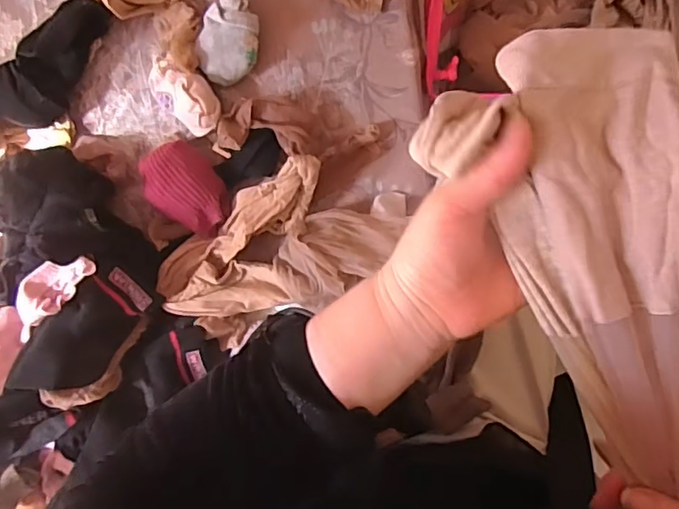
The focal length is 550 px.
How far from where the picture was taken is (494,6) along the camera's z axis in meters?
0.71

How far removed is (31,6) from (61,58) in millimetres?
89

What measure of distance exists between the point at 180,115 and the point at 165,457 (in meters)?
0.32

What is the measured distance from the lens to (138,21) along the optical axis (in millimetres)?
521

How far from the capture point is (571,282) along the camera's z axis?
0.877 ft

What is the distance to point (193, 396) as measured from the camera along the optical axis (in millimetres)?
329

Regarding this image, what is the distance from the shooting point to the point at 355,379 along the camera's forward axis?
28.8 cm

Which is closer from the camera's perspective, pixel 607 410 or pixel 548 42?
pixel 548 42

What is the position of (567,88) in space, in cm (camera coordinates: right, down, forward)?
(10.2, -7.5, 25.1)

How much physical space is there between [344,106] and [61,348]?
33.5cm

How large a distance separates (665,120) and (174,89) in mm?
397

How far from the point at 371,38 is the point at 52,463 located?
486 millimetres

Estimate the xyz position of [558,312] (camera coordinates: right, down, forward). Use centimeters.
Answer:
(10.7, 2.8, 27.8)

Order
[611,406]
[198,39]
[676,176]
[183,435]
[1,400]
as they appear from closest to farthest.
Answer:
[676,176], [611,406], [183,435], [1,400], [198,39]

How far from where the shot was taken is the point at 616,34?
0.859 feet

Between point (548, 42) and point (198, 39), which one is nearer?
point (548, 42)

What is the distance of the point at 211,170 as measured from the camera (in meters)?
0.51

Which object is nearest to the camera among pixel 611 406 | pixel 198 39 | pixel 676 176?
pixel 676 176

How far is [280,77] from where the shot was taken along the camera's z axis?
0.53 m

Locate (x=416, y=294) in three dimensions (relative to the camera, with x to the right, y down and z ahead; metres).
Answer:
(0.038, 0.020, 0.282)

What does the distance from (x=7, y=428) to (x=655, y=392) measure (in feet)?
1.49

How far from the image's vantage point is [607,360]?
10.84 inches

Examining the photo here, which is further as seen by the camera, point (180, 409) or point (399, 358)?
point (180, 409)
